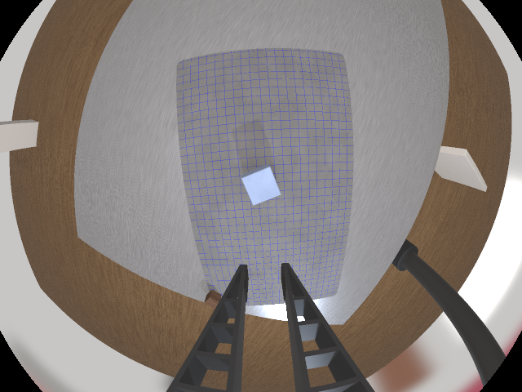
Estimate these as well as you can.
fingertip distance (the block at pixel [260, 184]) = 8 inches
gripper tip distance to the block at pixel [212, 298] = 15 inches
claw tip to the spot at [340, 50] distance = 17 inches
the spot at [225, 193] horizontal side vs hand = left
